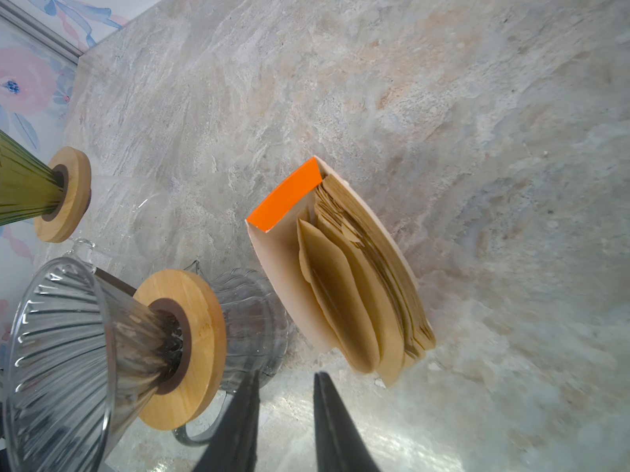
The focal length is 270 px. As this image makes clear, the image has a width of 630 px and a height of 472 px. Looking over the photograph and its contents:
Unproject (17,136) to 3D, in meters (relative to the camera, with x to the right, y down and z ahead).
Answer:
(-0.690, -0.219, 0.541)

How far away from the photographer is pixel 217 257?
12.27 inches

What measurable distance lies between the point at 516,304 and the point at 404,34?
9.50 inches

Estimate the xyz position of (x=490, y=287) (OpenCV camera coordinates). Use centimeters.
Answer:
(12.5, 3.5, 20.6)

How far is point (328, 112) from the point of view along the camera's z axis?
11.20 inches

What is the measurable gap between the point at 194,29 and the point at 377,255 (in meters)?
0.472

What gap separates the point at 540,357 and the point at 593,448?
48mm

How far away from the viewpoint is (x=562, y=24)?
21.8cm

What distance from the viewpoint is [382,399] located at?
0.219 metres

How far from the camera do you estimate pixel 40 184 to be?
0.228 m

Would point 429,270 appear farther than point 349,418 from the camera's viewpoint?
Yes

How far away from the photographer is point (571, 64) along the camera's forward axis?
212 mm

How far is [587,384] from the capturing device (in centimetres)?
18.1

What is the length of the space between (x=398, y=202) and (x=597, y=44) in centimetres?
16.0

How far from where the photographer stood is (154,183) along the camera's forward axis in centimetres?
38.5

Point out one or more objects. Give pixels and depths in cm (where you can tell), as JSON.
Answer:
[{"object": "clear ribbed glass dripper", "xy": [63, 347]}, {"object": "open orange box", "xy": [283, 205], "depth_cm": 15.7}]

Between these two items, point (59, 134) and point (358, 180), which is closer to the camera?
point (358, 180)
